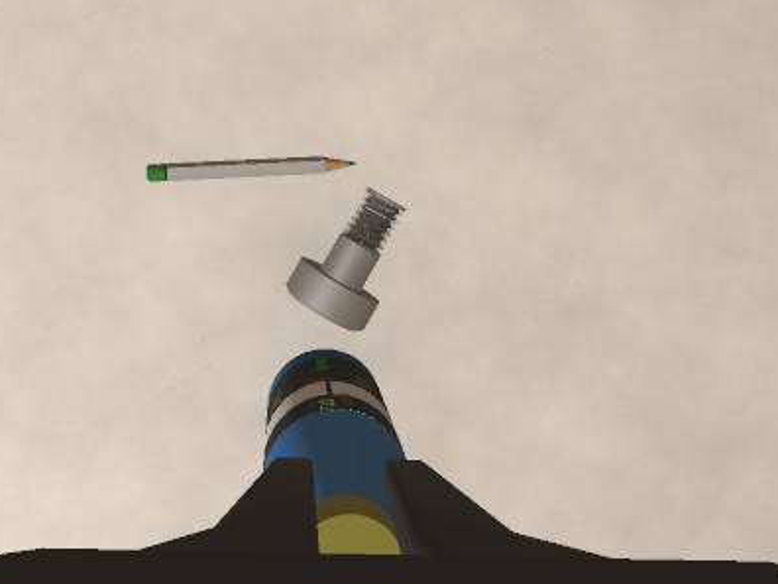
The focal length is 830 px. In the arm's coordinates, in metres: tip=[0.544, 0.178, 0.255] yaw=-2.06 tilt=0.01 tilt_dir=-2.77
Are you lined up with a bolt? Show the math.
Bolt: at (346, 268)
Going straight down, the gripper lands at: (310, 278)
Offset right in the image ≈ 0.015 m
Offset up in the image ≈ 0.004 m
Image right, in the arm's axes = (cos(yaw), sin(yaw)) = (cos(-2.06), sin(-2.06)) = (-0.470, -0.883)
Image up, in the arm's axes = (-sin(yaw), cos(yaw)) = (0.883, -0.470)
Move = offset right × image right + offset up × image up = 0.015 × (-0.470, -0.883) + 0.004 × (0.883, -0.470) = (-0.004, -0.015) m
Goal = tip + move = (0.544, 0.178) + (-0.004, -0.015) = (0.540, 0.163) m
Distance to move = √((-0.004)² + (-0.015)²) = 0.016 m
Lined up (within 0.02 m)? 0.016 < 0.02, so yes
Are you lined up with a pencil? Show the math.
Pencil: at (242, 168)
Going straight down, the gripper lands at: (310, 278)
Offset right in the image ≈ -0.030 m
Offset up in the image ≈ 0.044 m
Image right, in the arm's axes = (cos(yaw), sin(yaw)) = (cos(-2.06), sin(-2.06)) = (-0.470, -0.883)
Image up, in the arm's axes = (-sin(yaw), cos(yaw)) = (0.883, -0.470)
Move = offset right × image right + offset up × image up = -0.030 × (-0.470, -0.883) + 0.044 × (0.883, -0.470) = (0.053, 0.006) m
Goal = tip + move = (0.544, 0.178) + (0.053, 0.006) = (0.597, 0.184) m
Distance to move = √(0.053² + 0.006²) = 0.053 m
Lined up (within 0.02 m)? 0.053 ≥ 0.02, so no
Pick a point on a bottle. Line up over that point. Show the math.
Bottle: at (340, 447)
Going straight down, the gripper lands at: (310, 278)
Offset right in the image ≈ 0.008 m
Offset up in the image ≈ -0.040 m
Image right, in the arm's axes = (cos(yaw), sin(yaw)) = (cos(-2.06), sin(-2.06)) = (-0.470, -0.883)
Image up, in the arm's axes = (-sin(yaw), cos(yaw)) = (0.883, -0.470)
Move = offset right × image right + offset up × image up = 0.008 × (-0.470, -0.883) + (-0.040) × (0.883, -0.470) = (-0.039, 0.012) m
Goal = tip + move = (0.544, 0.178) + (-0.039, 0.012) = (0.505, 0.190) m
Distance to move = √((-0.039)² + 0.012²) = 0.041 m
Already lined up (within 0.02 m)? 0.041 ≥ 0.02, so no
